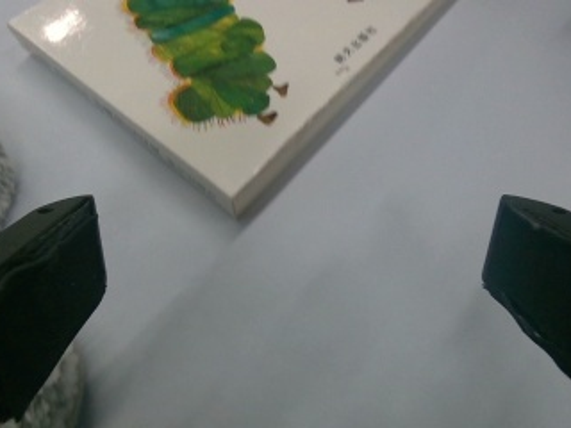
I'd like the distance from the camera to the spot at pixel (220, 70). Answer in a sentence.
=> In this image, the depth of the spot at pixel (220, 70) is roughly 149 millimetres.
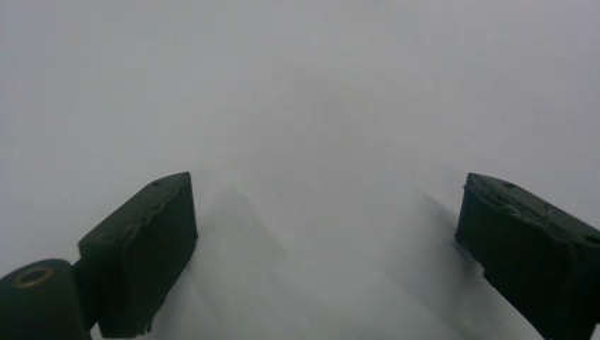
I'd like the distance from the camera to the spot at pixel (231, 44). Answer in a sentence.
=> In this image, the depth of the spot at pixel (231, 44) is roughly 143 millimetres.
